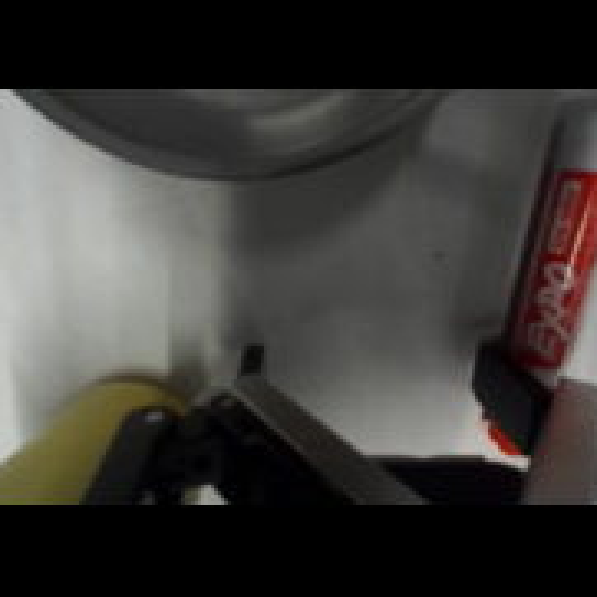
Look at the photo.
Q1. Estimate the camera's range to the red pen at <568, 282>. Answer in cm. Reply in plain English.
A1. About 12.2 centimetres.

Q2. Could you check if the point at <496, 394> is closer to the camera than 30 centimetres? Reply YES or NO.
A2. YES

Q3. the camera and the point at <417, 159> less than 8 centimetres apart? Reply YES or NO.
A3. NO

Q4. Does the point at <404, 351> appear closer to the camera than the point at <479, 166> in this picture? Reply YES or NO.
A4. NO

